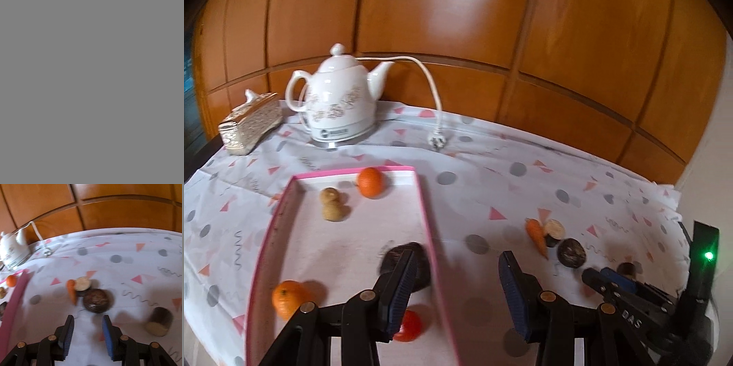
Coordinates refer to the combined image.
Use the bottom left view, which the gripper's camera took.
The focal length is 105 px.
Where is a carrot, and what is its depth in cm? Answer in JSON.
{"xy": [71, 291], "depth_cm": 19.2}
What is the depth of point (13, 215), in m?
0.35
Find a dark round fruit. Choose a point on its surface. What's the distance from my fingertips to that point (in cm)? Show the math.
Where the fingertips would meet: at (88, 318), depth ≈ 12.9 cm
Dark round fruit: at (96, 300), depth ≈ 15.7 cm
Ahead = object depth - fingertip depth = 15.7 - 12.9 = 2.8 cm
Right of the fingertips ≈ 1.2 cm
Down from the fingertips ≈ -2.0 cm
Total distance = √(ahead² + right² + down²) = √(2.8² + 1.2² + (-2.0)²) = 3.6 cm
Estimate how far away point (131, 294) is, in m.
0.17
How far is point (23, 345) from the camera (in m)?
0.06
